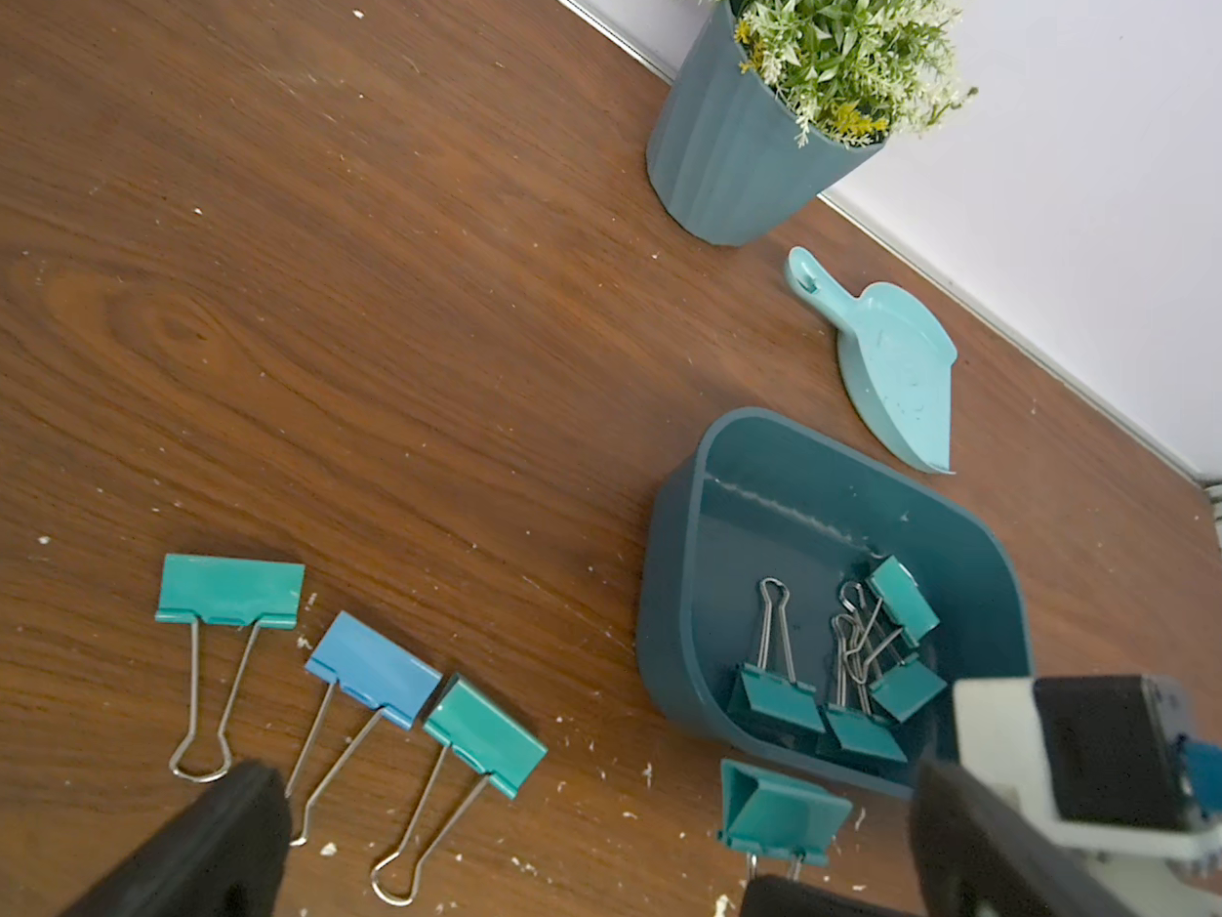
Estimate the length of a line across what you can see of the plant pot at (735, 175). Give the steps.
Actual size ≈ 11.4 cm
Opposite edges: (674, 84), (803, 206)
Size in the image = √((803 − 674)² + (206 − 84)²) = 178 px
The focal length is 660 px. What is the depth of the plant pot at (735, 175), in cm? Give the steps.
Distance = focal length × actual size ÷ size in the image = 660 × 11.4 ÷ 178 = 42.3 cm
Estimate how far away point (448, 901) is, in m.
0.271
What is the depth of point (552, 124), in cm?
46.6
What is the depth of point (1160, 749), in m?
0.148
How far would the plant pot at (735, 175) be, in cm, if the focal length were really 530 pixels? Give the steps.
Distance = focal length × actual size ÷ size in the image = 530 × 11.4 ÷ 178 = 33.9 cm
